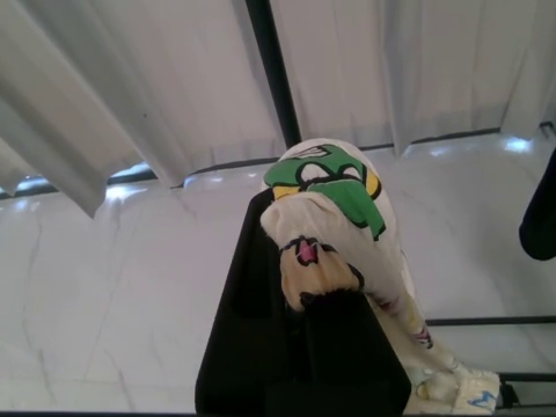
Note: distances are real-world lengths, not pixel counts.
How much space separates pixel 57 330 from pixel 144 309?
1.217 ft

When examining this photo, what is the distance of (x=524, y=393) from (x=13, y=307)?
1.782 meters

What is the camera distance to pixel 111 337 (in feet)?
4.302

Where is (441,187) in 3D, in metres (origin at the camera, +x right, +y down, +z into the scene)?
(0.567, -0.075, 1.359)

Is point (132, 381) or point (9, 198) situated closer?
point (132, 381)

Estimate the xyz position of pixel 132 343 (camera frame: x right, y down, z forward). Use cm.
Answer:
(-51.3, 47.6, 128.4)

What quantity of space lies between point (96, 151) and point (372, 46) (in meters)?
1.189

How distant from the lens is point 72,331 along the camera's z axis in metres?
1.358

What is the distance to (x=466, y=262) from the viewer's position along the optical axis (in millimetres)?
1183

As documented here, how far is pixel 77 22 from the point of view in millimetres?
1071

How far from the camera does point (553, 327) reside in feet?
3.374

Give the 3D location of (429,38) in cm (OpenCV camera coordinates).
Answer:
(46.3, -52.4, 119.7)

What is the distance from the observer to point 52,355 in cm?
131.9

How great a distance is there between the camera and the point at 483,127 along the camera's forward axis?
4.631 feet

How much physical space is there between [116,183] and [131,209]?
0.613 ft

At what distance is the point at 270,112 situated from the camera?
1402 millimetres

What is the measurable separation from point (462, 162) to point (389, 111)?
329mm

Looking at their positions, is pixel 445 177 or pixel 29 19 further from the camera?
pixel 445 177

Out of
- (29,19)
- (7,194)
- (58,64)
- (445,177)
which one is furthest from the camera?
(7,194)

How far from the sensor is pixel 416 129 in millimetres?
1448

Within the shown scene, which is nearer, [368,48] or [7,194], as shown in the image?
[368,48]

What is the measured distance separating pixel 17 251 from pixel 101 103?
917 mm

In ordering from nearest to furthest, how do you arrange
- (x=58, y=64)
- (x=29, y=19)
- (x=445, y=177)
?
(x=29, y=19), (x=58, y=64), (x=445, y=177)
